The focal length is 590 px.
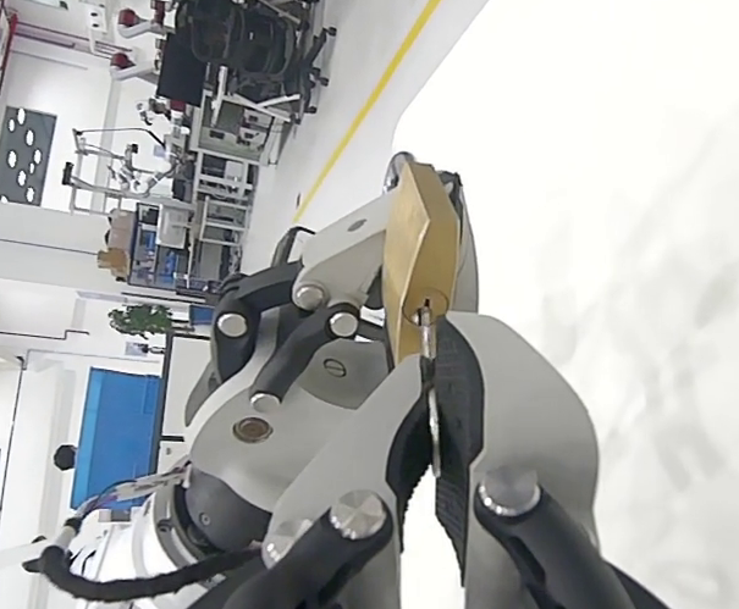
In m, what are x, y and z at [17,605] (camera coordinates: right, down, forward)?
(-3.329, 2.869, 5.507)

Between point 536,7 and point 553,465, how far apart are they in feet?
1.227

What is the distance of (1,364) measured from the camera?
6182mm

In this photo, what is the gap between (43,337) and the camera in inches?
247.18

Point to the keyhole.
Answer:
(426, 304)

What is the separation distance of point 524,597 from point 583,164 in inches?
11.38

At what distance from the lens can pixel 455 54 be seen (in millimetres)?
487

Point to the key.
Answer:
[426,375]

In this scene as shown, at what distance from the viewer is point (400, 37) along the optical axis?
298.6 cm

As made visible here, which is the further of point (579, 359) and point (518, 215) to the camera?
point (518, 215)

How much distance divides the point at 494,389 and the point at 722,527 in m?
0.181

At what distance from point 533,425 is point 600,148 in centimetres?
26.0

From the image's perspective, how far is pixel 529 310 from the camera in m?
0.351

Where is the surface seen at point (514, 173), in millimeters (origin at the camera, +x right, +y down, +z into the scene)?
(100, -85, 383)

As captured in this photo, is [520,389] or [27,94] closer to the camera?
[520,389]

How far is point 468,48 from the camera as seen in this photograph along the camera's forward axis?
1.532ft

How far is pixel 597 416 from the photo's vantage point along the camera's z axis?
11.22 inches

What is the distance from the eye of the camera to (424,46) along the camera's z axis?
2693 mm

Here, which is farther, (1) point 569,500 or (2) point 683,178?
(2) point 683,178
